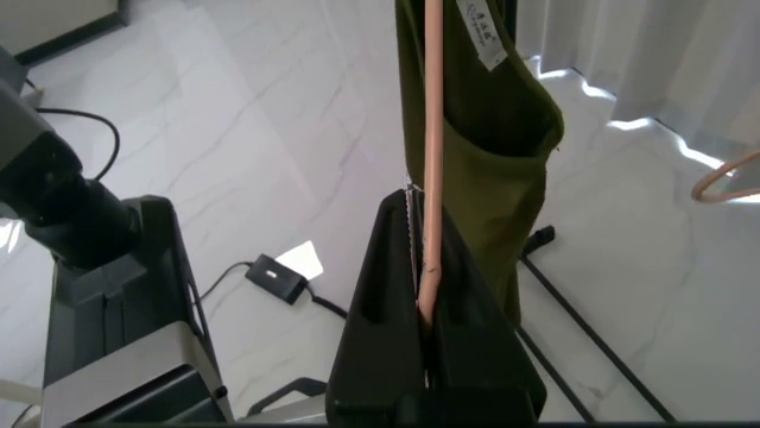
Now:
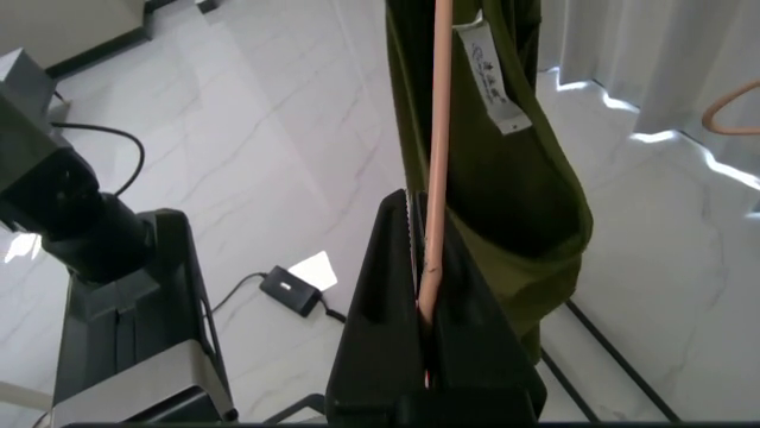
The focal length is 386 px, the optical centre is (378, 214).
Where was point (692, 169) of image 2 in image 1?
[666, 155]
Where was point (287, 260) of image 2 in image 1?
[273, 250]
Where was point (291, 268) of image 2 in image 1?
[277, 257]
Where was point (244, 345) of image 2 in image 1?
[230, 333]
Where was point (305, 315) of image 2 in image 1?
[291, 302]
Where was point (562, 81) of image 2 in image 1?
[543, 69]
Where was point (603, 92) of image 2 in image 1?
[582, 80]
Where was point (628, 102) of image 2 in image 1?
[606, 90]
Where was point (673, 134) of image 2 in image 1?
[648, 122]
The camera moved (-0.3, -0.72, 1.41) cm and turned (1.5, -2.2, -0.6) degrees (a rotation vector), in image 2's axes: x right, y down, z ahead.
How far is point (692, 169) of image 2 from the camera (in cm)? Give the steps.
Match in image 1: (666, 155)
Lens distortion: small
Without the rotation = (666, 155) rotated by (-1.5, 2.2, 0.6) degrees = (689, 167)
Disparity in x = 689 - 692 = -3 px, too small to triangulate
Depth by eye ≈ 117.8 cm
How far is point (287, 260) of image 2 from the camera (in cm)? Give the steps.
Match in image 1: (273, 250)
Lens distortion: small
Without the rotation = (273, 250) rotated by (-1.5, 2.2, 0.6) degrees = (288, 259)
Disparity in x = 288 - 287 = 1 px, too small to triangulate
Depth by eye ≈ 138.1 cm
